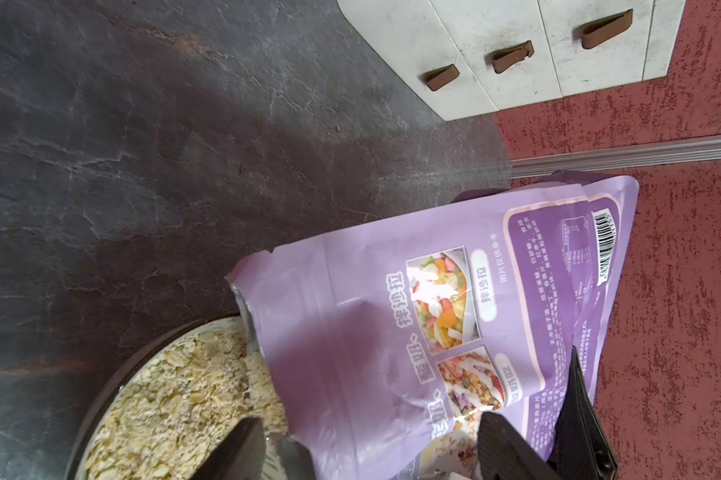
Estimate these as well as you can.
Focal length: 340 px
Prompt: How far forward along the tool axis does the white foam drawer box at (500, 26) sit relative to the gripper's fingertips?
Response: 29.1 centimetres forward.

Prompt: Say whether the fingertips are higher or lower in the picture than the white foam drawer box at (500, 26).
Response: In the picture, the fingertips appear lower than the white foam drawer box at (500, 26).

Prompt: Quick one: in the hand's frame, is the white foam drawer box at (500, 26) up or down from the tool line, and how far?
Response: Shift 11.3 centimetres up.

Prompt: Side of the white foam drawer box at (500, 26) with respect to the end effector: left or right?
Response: From what I can see, right.

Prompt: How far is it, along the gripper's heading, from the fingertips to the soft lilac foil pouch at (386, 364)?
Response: 3.5 centimetres or so.

